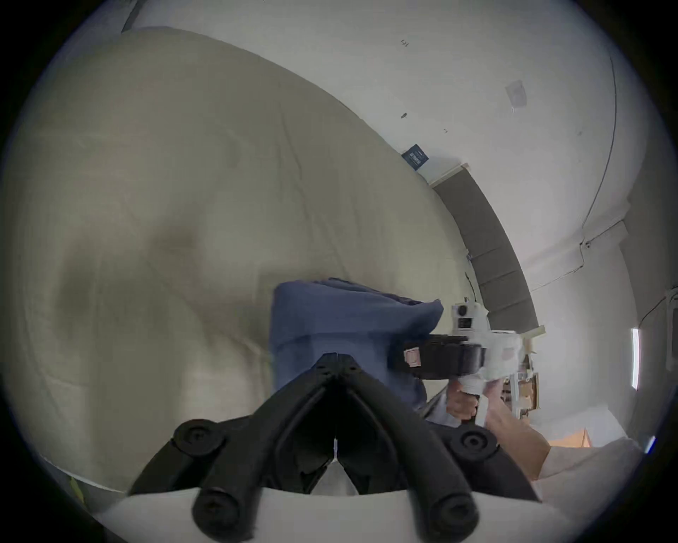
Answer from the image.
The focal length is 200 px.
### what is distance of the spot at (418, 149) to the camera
That's 1075 mm.

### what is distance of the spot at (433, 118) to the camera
That's 862 mm.

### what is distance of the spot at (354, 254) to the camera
That's 294 mm.

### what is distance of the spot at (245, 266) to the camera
That's 171 mm.

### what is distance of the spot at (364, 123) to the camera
That's 797 mm.

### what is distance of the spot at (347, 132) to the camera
That's 522 mm.

